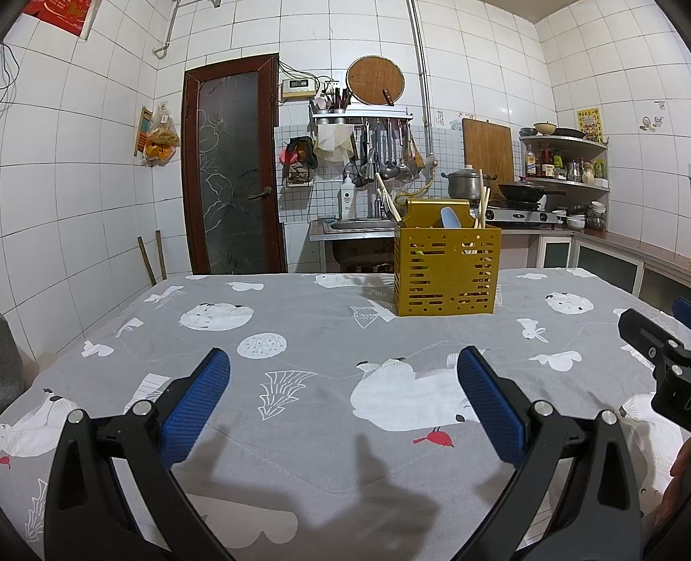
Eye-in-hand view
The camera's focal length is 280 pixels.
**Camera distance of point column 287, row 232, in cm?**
164.0 cm

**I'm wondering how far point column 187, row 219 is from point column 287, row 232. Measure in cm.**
68.1 cm

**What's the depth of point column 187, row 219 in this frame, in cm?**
154.5 cm

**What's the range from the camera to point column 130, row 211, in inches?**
47.6 in

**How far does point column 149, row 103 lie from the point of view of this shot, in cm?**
118.8 cm

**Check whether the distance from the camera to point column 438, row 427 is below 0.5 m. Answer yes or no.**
Yes

